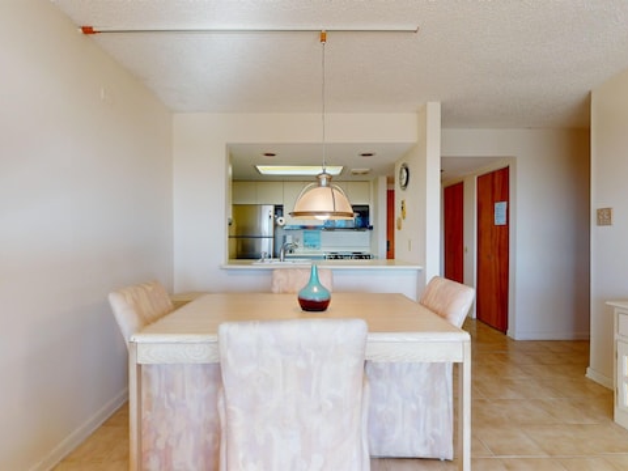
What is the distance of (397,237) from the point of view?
15.0 ft

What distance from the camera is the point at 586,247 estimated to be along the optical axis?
429 centimetres

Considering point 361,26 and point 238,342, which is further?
point 361,26

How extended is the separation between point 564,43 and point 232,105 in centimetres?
251

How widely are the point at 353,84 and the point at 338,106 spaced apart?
0.54m

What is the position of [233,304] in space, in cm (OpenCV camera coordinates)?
(-47, 40, 227)

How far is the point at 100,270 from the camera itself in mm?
2321

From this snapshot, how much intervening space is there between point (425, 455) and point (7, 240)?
2189 mm

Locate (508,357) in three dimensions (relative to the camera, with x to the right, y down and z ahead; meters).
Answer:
(1.86, 1.17, 3.70)

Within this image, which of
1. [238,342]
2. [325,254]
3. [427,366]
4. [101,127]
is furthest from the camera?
[325,254]

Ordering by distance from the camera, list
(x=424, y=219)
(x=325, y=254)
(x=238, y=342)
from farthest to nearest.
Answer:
1. (x=325, y=254)
2. (x=424, y=219)
3. (x=238, y=342)

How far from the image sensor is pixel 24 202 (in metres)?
1.71

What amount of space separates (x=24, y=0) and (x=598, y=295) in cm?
410

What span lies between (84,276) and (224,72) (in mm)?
1639

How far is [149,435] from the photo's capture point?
1.77m

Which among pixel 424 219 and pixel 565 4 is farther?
pixel 424 219

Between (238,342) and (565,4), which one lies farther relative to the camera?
(565,4)

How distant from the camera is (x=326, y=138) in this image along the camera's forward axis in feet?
12.0

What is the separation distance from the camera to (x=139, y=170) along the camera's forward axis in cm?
291

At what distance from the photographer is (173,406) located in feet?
5.82

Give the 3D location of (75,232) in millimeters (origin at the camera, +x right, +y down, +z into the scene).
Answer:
(-1292, -18, 2073)

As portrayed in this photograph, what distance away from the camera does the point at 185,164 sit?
3.71 m

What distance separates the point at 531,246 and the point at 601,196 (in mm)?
1342
